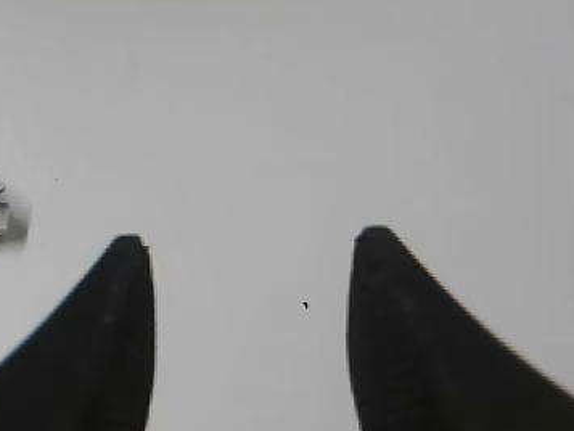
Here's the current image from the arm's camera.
**For this image, determine the depth of the point at (274, 404).**
about 341 millimetres

**Which one is more in the foreground, the point at (150, 377) or the point at (359, 172)?**
the point at (150, 377)

**Camera-to-point at (536, 76) range?**
about 444 millimetres

**Which of the point at (134, 420) and the point at (132, 45) is at the greater distance from the camera?**
the point at (132, 45)

**Q: distance between the point at (536, 76) and the point at (359, 172)?**
about 125 millimetres

**Along the viewing direction, how far away is the point at (407, 108)?**
about 427 millimetres

**Distance between the point at (132, 45) and the point at (407, 108) please**
about 160 millimetres

